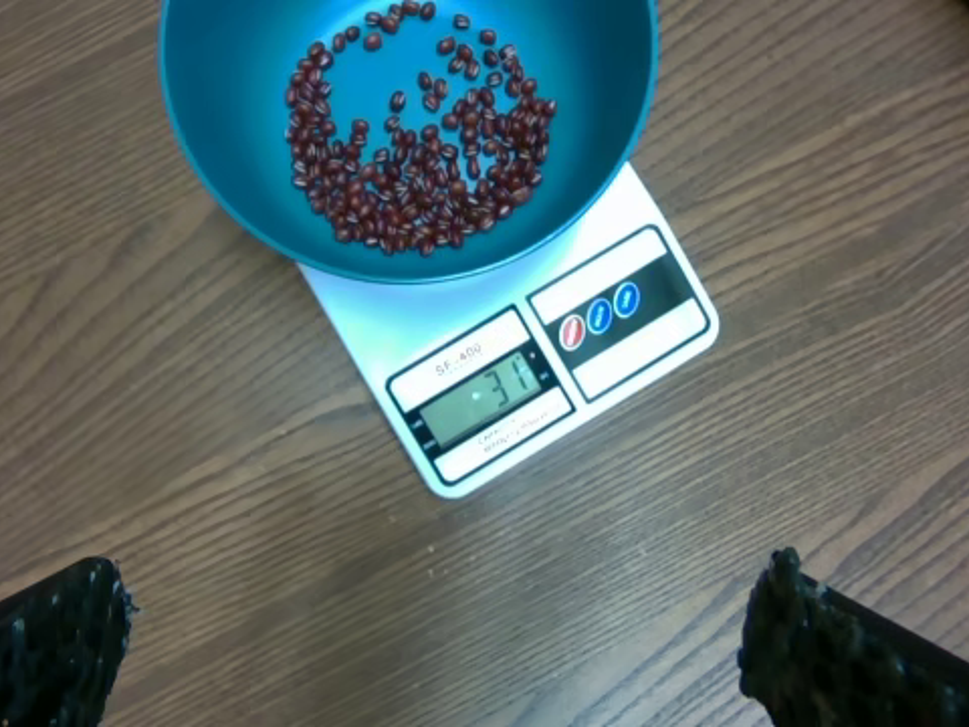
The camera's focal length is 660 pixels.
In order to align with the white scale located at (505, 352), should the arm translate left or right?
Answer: right
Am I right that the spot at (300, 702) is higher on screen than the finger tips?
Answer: no
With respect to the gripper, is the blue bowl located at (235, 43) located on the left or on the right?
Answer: left
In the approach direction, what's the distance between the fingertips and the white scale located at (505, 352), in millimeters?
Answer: 193
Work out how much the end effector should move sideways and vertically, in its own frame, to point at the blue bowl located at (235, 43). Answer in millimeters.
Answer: 81 left, then 73 up
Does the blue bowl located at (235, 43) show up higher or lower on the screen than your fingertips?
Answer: higher
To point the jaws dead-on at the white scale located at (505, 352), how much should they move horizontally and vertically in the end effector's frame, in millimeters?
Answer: 26 right, then 51 down
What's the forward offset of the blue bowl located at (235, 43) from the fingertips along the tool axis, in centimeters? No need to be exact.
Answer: 21
